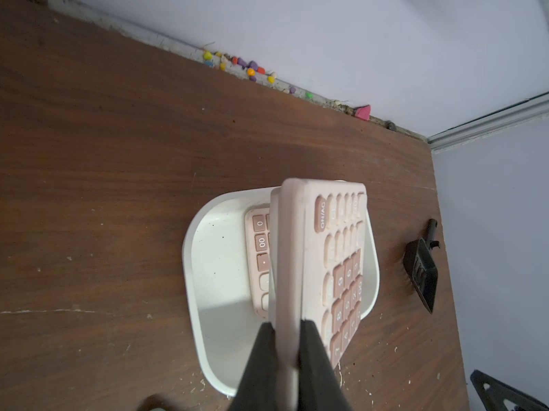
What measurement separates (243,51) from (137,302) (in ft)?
1.01

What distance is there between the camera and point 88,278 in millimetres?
201

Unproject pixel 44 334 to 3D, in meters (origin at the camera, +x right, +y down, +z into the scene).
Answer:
(-0.176, 0.092, 0.183)

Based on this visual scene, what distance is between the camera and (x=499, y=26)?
304 mm

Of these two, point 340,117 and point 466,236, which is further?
point 466,236

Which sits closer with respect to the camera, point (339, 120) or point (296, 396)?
point (296, 396)

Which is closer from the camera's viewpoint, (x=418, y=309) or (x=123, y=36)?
(x=123, y=36)

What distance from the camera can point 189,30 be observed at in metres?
0.28

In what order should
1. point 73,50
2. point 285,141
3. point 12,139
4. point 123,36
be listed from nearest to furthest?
1. point 12,139
2. point 73,50
3. point 123,36
4. point 285,141

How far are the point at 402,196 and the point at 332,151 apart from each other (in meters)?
0.22

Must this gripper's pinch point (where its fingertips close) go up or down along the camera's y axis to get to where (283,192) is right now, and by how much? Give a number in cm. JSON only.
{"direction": "up", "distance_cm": 5.3}

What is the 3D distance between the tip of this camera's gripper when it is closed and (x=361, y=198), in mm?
103

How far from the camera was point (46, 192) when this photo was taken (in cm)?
19.4

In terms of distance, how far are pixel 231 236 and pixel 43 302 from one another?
158 millimetres

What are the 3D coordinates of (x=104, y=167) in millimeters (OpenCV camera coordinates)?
(-155, -33, 217)

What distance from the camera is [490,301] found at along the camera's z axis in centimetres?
54.5

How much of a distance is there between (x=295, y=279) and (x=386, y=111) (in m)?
0.53

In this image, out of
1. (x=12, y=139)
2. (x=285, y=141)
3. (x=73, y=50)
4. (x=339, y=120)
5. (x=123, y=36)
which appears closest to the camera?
(x=12, y=139)

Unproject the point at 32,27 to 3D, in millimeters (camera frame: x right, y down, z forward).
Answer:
(-207, -144, 203)

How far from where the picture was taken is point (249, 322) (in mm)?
265

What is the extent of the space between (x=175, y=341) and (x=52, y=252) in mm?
127

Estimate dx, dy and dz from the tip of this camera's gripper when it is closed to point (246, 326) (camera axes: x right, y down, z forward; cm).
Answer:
(-3.4, 7.8, 16.6)

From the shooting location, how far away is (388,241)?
0.45m

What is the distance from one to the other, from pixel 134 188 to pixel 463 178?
2.419ft

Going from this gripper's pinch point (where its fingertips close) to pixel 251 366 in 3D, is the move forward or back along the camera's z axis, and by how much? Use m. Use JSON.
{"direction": "back", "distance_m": 0.033}

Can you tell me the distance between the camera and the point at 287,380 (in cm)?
6.7

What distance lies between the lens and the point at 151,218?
0.23 meters
